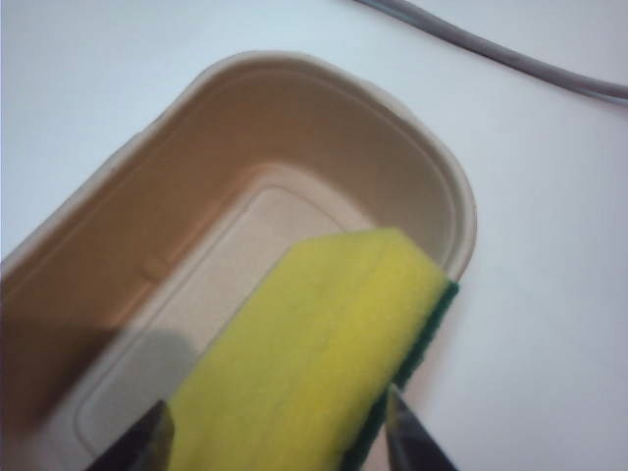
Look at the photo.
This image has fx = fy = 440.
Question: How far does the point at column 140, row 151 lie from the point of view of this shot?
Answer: approximately 0.165 m

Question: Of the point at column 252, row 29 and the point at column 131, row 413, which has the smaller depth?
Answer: the point at column 131, row 413

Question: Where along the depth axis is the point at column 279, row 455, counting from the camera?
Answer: approximately 0.102 m

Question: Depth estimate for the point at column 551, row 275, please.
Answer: approximately 0.216 m

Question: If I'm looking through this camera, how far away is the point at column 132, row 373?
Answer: approximately 0.157 m

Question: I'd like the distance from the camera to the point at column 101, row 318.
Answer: approximately 0.160 m

